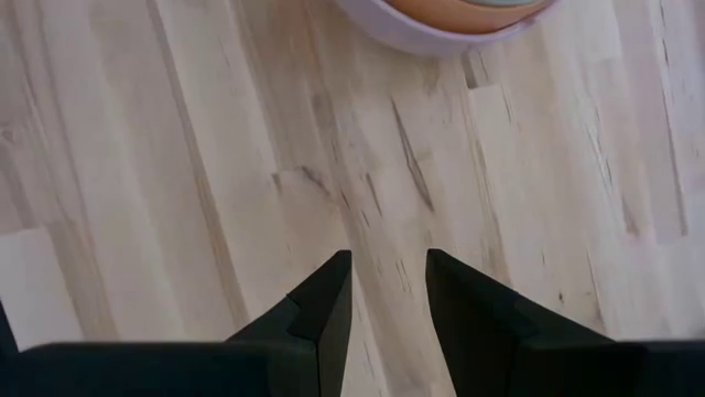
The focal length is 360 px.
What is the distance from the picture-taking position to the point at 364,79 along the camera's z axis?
0.284 meters

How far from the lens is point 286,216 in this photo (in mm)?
272

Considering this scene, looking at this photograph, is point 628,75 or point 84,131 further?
point 628,75

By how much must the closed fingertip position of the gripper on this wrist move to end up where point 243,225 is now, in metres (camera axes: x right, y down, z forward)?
(-0.093, 0.000, 0.156)

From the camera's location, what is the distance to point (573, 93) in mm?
333

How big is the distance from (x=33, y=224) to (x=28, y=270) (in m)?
0.031

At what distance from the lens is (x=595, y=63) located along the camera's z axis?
0.338m

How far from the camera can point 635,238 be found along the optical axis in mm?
354

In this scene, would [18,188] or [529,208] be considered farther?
[529,208]

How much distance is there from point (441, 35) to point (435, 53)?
1.44 inches

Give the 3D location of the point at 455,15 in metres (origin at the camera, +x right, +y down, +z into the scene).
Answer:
(0.054, -0.100, 0.191)

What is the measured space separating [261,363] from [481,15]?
210 millimetres

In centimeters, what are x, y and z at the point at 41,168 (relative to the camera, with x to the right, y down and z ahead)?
(-20.7, -2.2, 23.3)

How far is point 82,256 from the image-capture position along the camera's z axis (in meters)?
0.240

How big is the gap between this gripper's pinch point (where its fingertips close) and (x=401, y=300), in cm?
19.9

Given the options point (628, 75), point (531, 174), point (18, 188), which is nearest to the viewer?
point (18, 188)

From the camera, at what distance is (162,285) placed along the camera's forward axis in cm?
25.2

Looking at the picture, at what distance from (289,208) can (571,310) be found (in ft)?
0.925

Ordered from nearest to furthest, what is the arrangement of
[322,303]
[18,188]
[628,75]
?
1. [322,303]
2. [18,188]
3. [628,75]

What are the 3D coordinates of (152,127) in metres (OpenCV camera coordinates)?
(-0.142, -0.052, 0.249)

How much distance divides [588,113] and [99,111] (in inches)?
16.10

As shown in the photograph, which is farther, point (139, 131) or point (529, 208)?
point (529, 208)

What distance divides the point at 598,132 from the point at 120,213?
415 millimetres

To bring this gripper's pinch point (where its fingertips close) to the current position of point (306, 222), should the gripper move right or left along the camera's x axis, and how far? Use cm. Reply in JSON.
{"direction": "left", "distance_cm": 4.8}

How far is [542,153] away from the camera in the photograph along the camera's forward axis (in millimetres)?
326

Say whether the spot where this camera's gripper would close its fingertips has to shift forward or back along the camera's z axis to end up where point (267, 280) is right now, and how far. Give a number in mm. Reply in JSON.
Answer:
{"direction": "forward", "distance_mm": 160}

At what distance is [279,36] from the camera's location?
268mm
